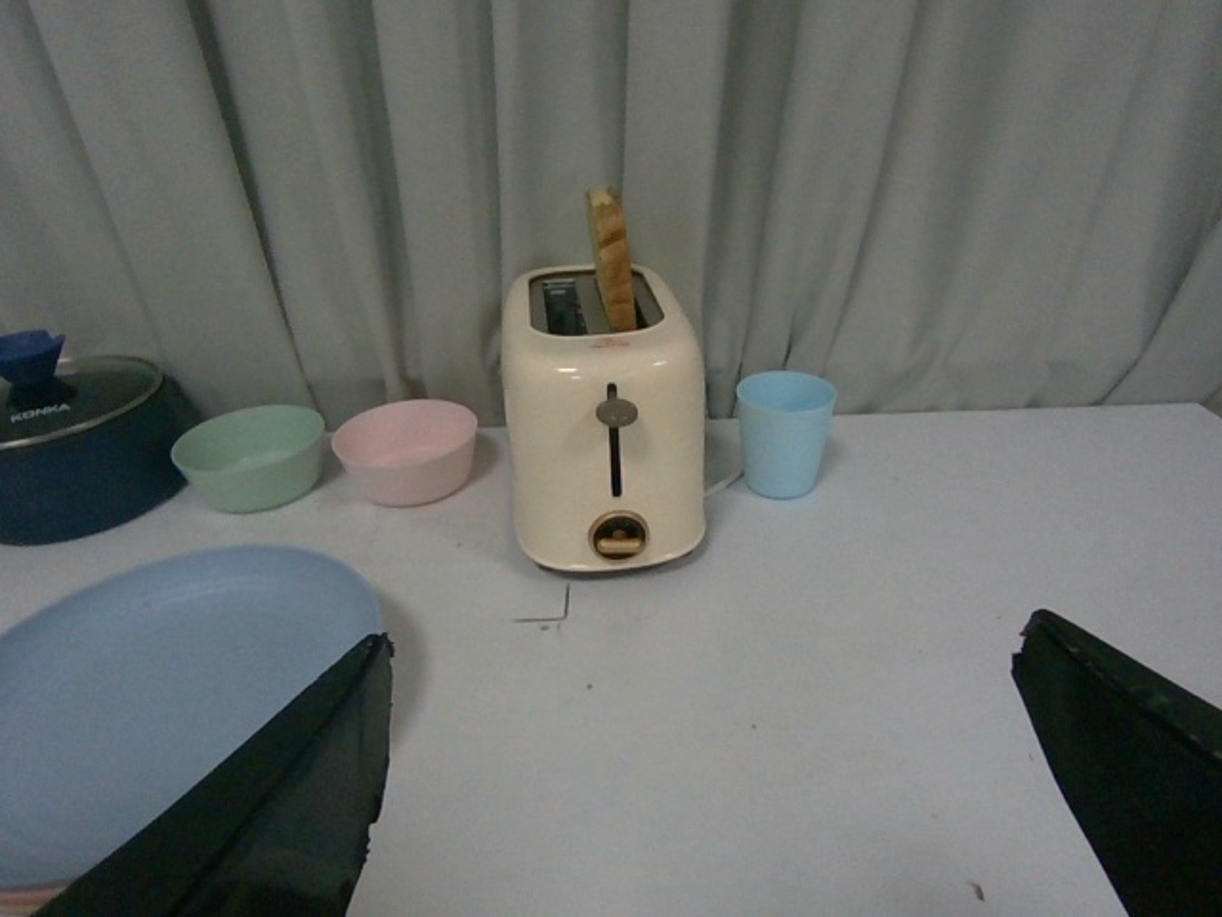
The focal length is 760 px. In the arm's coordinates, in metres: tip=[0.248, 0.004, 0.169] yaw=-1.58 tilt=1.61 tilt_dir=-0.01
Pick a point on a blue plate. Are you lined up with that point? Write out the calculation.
Blue plate: at (172, 690)
Where the gripper would land if lowered straight down: below the picture
Error right in the picture ≈ -0.273 m
Error up in the picture ≈ 0.249 m
Picture right, in the arm's axes = (cos(yaw), sin(yaw)) = (cos(-1.58), sin(-1.58)) = (-0.009, -1.000)
Picture up, in the arm's axes = (-sin(yaw), cos(yaw)) = (1.000, -0.009)
Move = error right × picture right + error up × picture up = -0.273 × (-0.009, -1.000) + 0.249 × (1.000, -0.009) = (0.251, 0.271) m
Goal = tip + move = (0.248, 0.004) + (0.251, 0.271) = (0.499, 0.275) m
Distance to move = √(0.251² + 0.271²) = 0.369 m
Lined up (within 0.02 m)? 0.369 ≥ 0.02, so no
